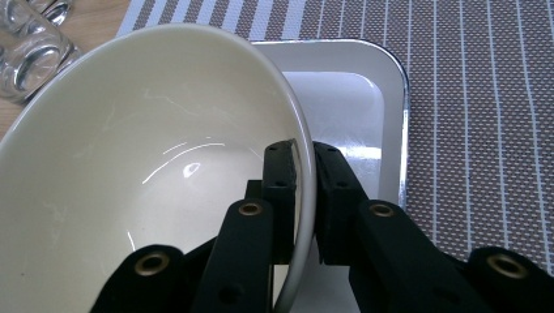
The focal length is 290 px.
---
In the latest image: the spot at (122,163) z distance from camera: 12.1 centimeters
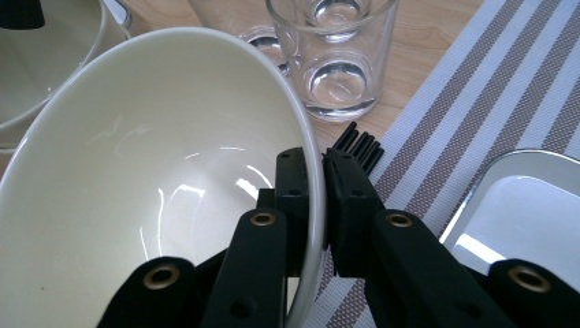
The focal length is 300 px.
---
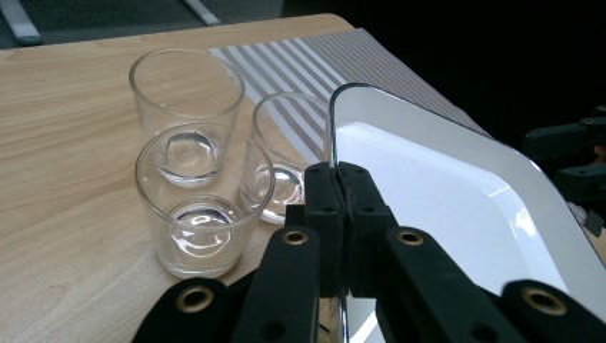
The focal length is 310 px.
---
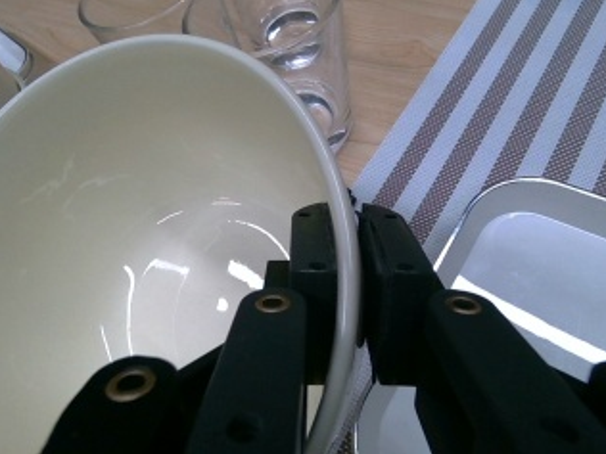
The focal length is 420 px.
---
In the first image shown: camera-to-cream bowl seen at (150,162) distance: 13.1 centimeters
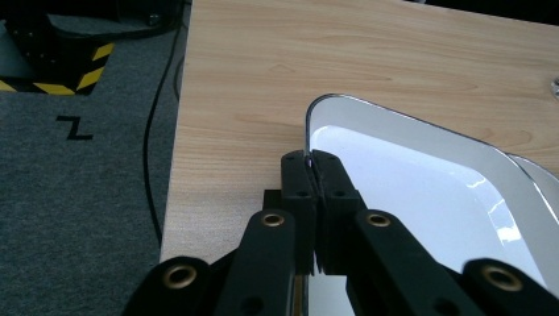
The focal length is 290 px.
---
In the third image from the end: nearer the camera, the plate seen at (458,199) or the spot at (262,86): the plate seen at (458,199)
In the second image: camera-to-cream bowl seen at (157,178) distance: 14.3 centimeters
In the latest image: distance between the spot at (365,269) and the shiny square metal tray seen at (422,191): 13.9 centimeters
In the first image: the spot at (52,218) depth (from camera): 9.9 centimeters
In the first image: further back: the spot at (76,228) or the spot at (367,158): the spot at (367,158)
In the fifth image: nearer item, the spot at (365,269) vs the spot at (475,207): the spot at (365,269)
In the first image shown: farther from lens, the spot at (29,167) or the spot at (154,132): the spot at (154,132)
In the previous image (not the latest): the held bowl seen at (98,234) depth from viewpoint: 12.5 centimeters
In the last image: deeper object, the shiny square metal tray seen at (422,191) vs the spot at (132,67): the spot at (132,67)
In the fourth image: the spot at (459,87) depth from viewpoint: 24.3 centimeters
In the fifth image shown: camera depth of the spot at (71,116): 92.7 centimeters
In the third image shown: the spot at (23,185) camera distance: 21.6 centimeters
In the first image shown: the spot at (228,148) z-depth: 13.6 centimeters
